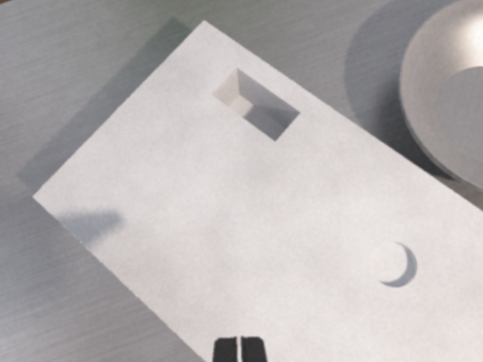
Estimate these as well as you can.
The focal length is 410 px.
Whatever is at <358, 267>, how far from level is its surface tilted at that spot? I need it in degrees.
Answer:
0 deg
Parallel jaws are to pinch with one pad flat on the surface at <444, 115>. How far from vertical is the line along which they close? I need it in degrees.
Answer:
0 deg
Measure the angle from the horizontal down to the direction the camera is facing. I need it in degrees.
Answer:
72 deg
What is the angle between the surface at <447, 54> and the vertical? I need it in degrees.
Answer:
57 deg
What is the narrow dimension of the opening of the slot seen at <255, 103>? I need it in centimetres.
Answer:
2 centimeters
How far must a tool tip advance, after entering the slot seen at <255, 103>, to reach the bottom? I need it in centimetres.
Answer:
3 centimeters
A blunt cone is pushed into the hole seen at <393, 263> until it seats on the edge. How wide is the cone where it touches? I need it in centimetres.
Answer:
2 centimeters
